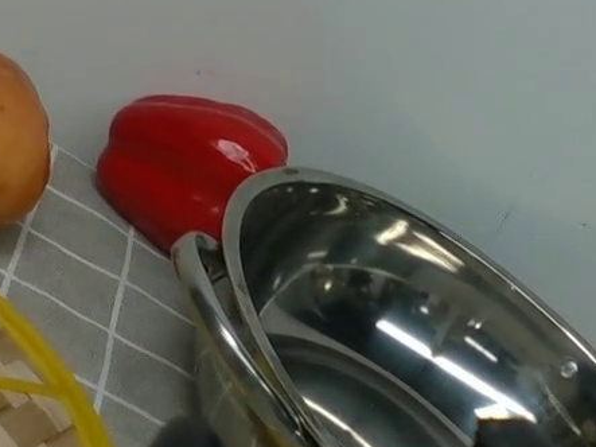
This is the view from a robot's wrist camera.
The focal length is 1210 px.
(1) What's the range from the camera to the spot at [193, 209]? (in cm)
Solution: roughly 53.0 centimetres
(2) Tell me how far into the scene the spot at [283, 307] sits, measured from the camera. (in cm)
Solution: roughly 52.8 centimetres
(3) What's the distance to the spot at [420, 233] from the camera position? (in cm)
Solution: roughly 57.3 centimetres
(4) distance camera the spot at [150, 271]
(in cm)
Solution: roughly 53.3 centimetres
